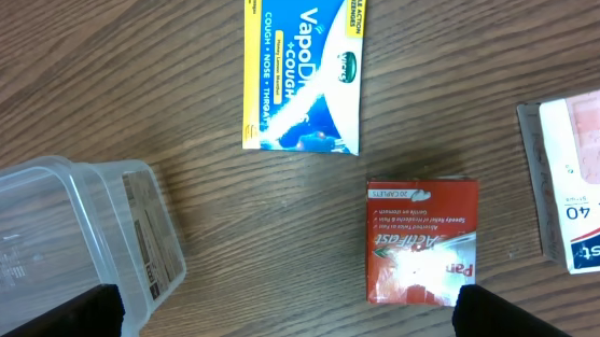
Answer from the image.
Would swinging the camera right bring the white box at [574, 127] closer to the middle of the image?

Yes.

If someone blew on the red box at [421, 210] from the side facing the middle of the photo, which way would it drift in the image, left or right?

Right.

If you stood behind the camera looking the way it points, which hand would be on the side of the red box at [421, 210]: left or right?

Right.

Suppose the white box at [574, 127] gets nudged to the left in the picture; would it end up more centred?

Yes.

